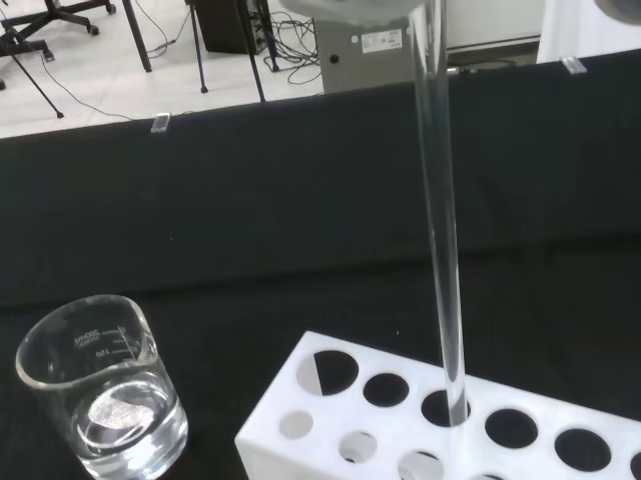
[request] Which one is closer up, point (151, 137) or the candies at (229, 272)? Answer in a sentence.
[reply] I don't see the candies anywhere in the frame.
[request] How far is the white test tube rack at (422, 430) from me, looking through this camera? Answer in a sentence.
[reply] Along the camera's viewing axis, the white test tube rack at (422, 430) is 0.269 m out.
